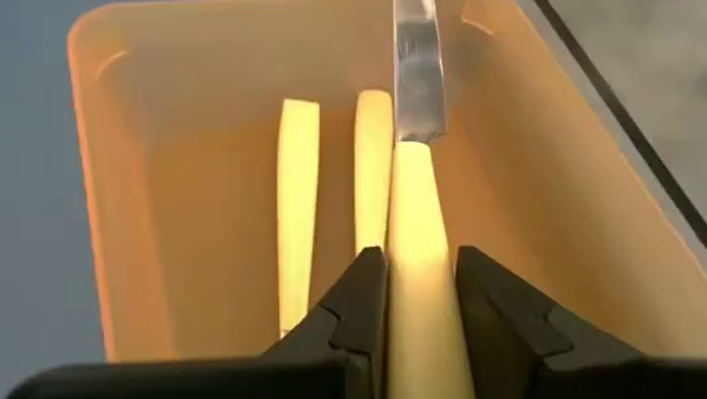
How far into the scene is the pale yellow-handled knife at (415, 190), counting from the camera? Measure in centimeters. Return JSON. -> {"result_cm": 10.6}
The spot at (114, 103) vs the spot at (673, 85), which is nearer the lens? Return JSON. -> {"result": "spot at (114, 103)"}
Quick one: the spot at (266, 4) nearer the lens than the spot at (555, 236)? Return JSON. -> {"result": true}
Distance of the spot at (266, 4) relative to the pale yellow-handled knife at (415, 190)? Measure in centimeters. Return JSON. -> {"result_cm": 11.7}
